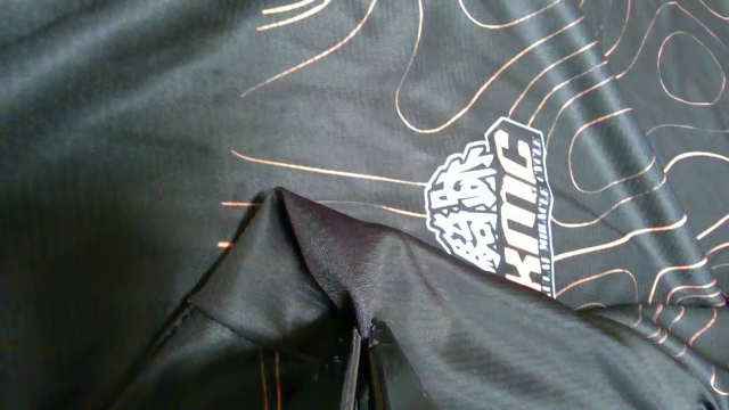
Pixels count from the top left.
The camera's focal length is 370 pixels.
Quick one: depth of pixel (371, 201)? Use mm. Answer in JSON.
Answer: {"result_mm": 113}
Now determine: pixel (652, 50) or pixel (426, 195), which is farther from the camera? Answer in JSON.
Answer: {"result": "pixel (652, 50)"}
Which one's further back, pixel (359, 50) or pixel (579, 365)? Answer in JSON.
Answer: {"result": "pixel (579, 365)"}
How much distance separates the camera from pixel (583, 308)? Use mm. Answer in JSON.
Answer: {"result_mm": 151}
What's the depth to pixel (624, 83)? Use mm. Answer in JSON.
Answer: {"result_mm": 168}
